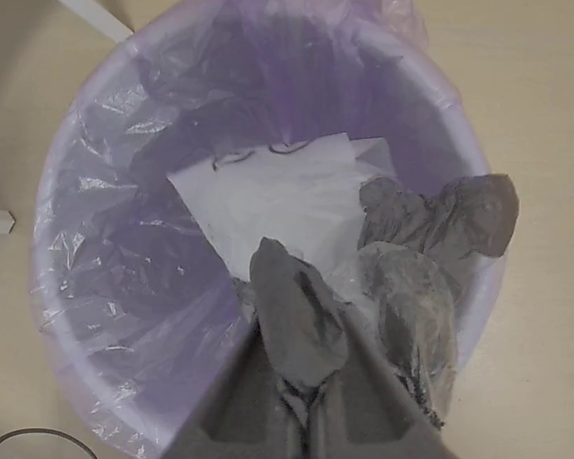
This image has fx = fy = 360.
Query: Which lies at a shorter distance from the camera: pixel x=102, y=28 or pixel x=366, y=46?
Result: pixel x=366, y=46
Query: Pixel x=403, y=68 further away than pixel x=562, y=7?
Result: No
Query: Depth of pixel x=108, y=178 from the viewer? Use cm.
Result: 20
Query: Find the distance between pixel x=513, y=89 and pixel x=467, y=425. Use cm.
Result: 37
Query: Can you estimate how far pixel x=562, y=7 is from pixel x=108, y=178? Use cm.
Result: 52
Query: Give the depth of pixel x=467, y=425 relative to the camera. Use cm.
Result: 37
